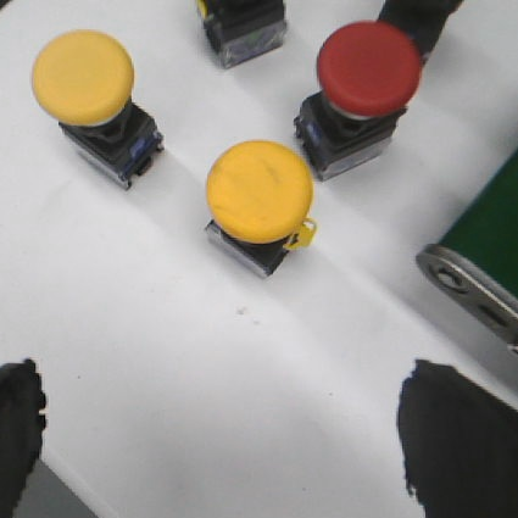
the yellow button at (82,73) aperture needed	4 cm
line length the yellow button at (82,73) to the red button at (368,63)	10 cm
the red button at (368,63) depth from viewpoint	22 cm
